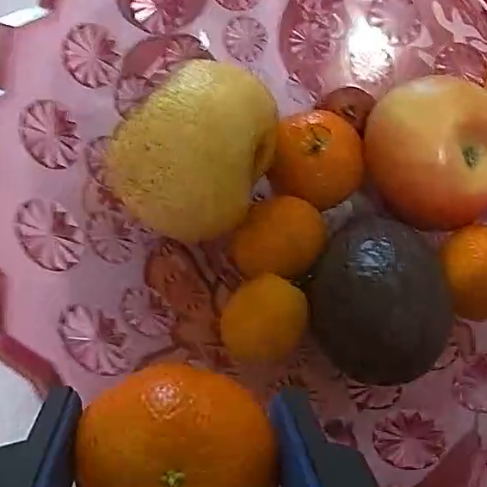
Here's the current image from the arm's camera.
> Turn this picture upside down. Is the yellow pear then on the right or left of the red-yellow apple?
right
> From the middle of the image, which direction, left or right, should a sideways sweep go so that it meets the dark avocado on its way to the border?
right
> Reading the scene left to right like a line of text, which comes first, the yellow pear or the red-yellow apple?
the yellow pear
